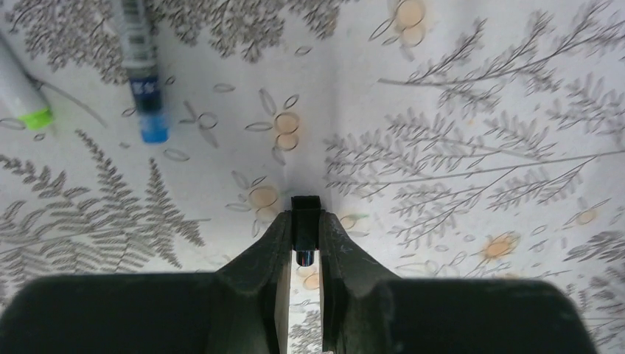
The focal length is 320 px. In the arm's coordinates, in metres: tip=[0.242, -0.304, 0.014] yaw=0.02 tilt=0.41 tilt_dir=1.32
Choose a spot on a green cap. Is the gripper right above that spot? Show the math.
Green cap: pixel (37, 119)
Spot straight below the gripper: (308, 215)
Error right in the picture ~ -0.098 m
Error up in the picture ~ 0.052 m
Picture right, in the arm's axes = (cos(yaw), sin(yaw)) = (cos(0.02), sin(0.02)) = (1.000, 0.020)
Picture up, in the arm's axes = (-sin(yaw), cos(yaw)) = (-0.020, 1.000)
Move = error right * picture right + error up * picture up = -0.098 * (1.000, 0.020) + 0.052 * (-0.020, 1.000) = (-0.099, 0.050) m
Goal = tip + move = (0.242, -0.304) + (-0.099, 0.050) = (0.143, -0.254) m
Length of the move = sqrt((-0.099)**2 + 0.050**2) = 0.111 m
Lined up (within 0.02 m)? 0.111 >= 0.02, so no
